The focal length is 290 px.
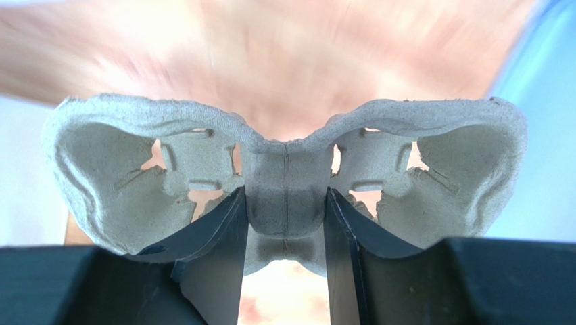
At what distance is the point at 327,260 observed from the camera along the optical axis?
117 millimetres

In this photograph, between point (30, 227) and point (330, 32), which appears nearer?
point (330, 32)

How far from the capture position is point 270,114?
1.132ft

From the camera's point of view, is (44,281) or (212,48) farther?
(212,48)

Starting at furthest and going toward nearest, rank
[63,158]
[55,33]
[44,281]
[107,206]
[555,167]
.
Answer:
1. [555,167]
2. [55,33]
3. [107,206]
4. [63,158]
5. [44,281]

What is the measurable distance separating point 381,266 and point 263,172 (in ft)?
0.257

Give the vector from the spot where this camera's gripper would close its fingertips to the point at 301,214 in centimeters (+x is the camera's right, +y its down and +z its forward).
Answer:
(0.9, 0.7, -1.5)

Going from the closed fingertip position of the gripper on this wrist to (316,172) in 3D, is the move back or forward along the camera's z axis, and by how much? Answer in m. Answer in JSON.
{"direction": "back", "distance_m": 0.022}

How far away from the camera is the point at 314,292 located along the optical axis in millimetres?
405

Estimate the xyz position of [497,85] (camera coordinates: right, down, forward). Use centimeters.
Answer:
(26.4, -9.2, 35.7)

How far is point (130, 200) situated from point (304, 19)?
26.5 centimetres

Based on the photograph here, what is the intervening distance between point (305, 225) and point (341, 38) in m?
0.262

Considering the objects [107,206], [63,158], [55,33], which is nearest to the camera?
[63,158]

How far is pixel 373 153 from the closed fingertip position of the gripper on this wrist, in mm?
53

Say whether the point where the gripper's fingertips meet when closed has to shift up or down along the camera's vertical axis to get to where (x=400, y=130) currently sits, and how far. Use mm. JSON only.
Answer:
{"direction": "up", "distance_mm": 30}

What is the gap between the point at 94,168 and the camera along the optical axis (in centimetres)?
13.7

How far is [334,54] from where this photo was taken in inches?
13.16

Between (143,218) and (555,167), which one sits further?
(555,167)

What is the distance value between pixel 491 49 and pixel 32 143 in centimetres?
55.1

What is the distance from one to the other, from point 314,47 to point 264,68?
0.061 metres

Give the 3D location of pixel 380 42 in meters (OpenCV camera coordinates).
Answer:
(0.111, -0.136, 0.335)

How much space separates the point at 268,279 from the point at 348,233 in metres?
0.345

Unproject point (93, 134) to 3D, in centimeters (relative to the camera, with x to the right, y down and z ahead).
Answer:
(-8.6, -1.2, 12.9)

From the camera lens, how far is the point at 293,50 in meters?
0.330

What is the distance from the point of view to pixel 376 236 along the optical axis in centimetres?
8.4

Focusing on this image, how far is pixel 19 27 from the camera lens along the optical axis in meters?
0.304

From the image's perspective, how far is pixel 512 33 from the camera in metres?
0.343
